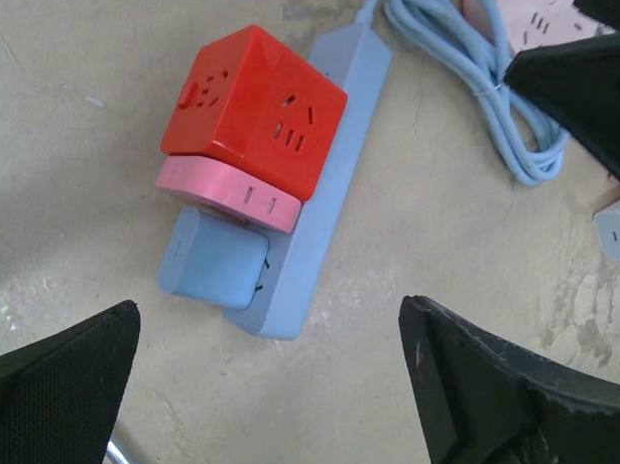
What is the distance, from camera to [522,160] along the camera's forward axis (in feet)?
0.998

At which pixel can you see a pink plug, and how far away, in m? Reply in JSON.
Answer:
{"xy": [228, 195], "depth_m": 0.177}

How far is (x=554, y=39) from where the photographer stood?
294mm

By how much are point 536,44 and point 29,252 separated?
330 millimetres

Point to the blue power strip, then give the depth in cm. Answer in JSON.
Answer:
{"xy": [324, 202], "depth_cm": 22.2}

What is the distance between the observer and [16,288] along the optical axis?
21.2cm

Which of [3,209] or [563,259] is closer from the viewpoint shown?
[3,209]

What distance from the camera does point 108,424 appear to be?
0.118 m

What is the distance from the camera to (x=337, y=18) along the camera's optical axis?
10.57 inches

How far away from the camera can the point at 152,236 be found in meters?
0.235

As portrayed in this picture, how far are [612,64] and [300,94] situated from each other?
4.52 inches

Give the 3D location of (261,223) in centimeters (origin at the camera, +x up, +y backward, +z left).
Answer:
(0.4, -19.6, 2.2)

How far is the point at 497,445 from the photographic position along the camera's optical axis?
0.083 m

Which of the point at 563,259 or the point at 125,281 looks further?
the point at 563,259

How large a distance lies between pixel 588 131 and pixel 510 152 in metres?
0.155

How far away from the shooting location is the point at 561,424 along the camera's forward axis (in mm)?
64

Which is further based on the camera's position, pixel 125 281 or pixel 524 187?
pixel 524 187

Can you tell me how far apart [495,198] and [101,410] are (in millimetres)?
291

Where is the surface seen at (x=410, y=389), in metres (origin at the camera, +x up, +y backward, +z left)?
(-0.109, -0.300, -0.069)
